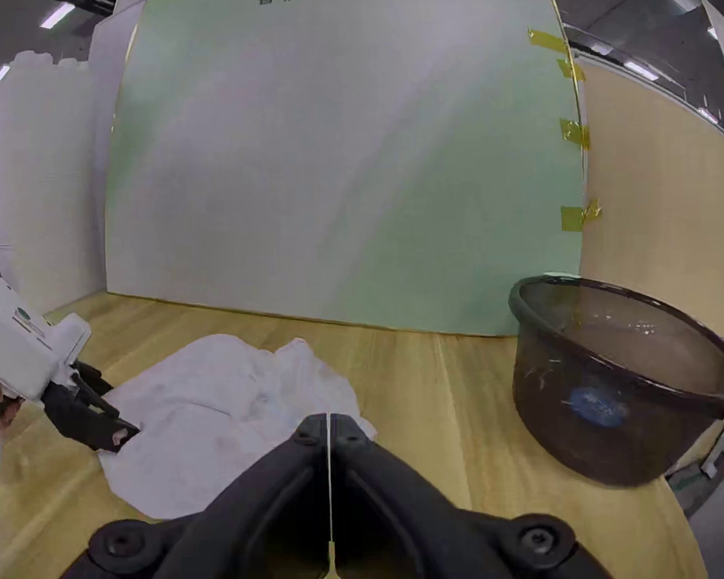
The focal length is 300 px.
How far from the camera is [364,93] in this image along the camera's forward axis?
19.75 inches

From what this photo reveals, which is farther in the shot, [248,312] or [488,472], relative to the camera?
[248,312]

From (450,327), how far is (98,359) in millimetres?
646

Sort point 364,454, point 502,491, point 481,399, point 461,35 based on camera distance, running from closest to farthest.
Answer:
point 364,454 → point 502,491 → point 481,399 → point 461,35

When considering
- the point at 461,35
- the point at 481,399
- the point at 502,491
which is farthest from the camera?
the point at 461,35

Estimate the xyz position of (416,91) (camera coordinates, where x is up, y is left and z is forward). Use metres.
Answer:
(0.381, -0.114, 0.494)

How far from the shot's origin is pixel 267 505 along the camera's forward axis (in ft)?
0.179

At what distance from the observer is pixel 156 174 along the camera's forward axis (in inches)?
21.92

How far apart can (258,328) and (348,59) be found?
1.878 feet

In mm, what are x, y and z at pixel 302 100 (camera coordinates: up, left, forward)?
(378, 111, 511)

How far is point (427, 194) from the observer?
529mm

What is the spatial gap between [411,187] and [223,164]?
388 mm

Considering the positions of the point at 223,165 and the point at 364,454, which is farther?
the point at 223,165

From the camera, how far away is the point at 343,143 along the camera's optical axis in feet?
1.716

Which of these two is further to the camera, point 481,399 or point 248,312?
point 248,312

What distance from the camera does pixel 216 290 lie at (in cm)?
59.7

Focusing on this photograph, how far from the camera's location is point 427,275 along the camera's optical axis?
1.823 feet

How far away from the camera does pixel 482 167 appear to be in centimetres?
51.1

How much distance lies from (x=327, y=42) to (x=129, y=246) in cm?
67.3

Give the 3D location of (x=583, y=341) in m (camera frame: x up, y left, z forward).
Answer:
(-0.096, -0.409, 0.453)

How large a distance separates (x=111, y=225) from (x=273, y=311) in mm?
524

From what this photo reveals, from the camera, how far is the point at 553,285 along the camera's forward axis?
0.446 meters

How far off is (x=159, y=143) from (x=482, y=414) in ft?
2.741
